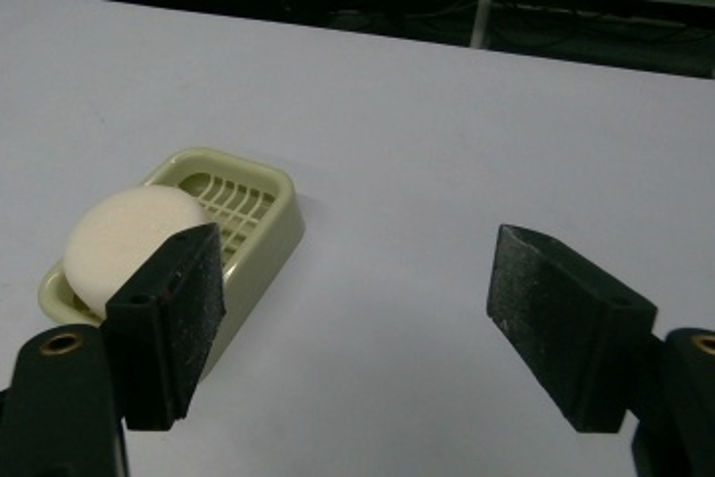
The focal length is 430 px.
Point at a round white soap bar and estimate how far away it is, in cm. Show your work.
Location: (142, 215)
Opposite edges: (72, 286), (177, 189)
Size in the image = √((177 − 72)² + (286 − 189)²) = 143 px
Actual size ≈ 6.1 cm
Distance = focal length × actual size / size in the image = 430 × 6.1 / 143 = 18.3 cm
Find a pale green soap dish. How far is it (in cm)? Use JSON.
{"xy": [243, 191], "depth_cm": 25.2}
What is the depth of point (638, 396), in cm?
6.8
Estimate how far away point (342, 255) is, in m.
0.235
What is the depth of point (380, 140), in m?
0.292
